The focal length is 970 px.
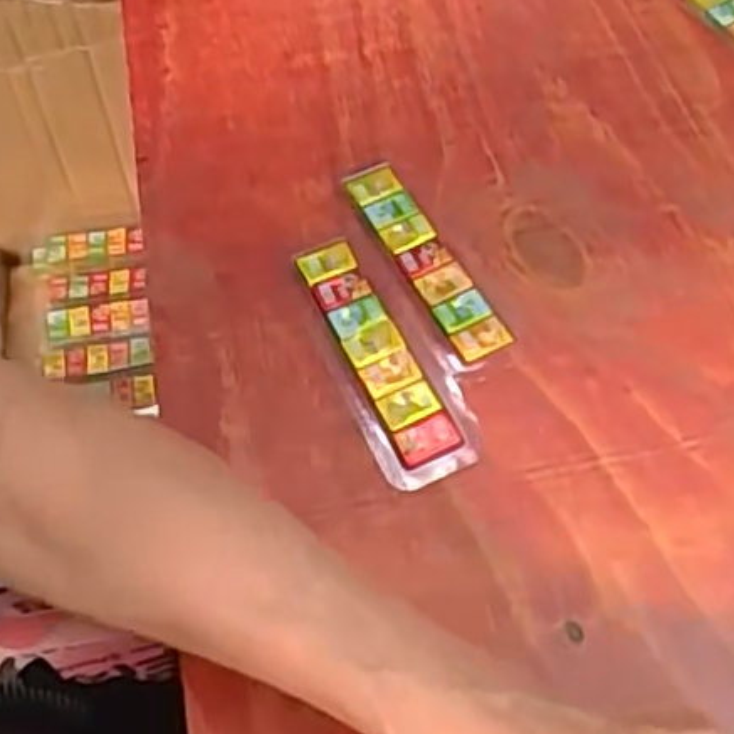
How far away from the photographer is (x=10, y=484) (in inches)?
12.27

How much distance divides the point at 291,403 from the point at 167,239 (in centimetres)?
11.4

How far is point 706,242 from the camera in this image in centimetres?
47.9

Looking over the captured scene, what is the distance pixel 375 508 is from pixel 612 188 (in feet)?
0.703

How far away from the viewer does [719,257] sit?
475 millimetres

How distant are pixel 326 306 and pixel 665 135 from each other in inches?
8.59

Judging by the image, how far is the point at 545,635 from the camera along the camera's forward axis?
383 millimetres

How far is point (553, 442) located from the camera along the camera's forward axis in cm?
42.3

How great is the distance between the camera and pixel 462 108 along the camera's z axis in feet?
1.719

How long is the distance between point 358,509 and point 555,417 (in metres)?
0.095

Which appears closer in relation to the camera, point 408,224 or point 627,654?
point 627,654

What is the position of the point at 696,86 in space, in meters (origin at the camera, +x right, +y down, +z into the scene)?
(0.188, -0.160, 0.530)

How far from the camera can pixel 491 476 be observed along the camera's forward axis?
0.415m

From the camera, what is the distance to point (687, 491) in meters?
0.412

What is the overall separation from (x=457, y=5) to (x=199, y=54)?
6.22 inches

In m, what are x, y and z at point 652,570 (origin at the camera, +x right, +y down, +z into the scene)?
(0.116, 0.082, 0.398)

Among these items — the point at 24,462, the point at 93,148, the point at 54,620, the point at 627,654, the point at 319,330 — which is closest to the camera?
the point at 24,462

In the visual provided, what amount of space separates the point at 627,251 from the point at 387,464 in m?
0.168

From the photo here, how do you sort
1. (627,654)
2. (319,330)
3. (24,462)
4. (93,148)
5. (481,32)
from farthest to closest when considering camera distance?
(93,148) → (481,32) → (319,330) → (627,654) → (24,462)

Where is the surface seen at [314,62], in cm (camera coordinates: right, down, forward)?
(-3.0, -17.4, 54.1)

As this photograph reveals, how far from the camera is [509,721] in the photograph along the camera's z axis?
1.013ft

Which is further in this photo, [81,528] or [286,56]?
[286,56]

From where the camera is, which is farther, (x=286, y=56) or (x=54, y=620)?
(x=54, y=620)
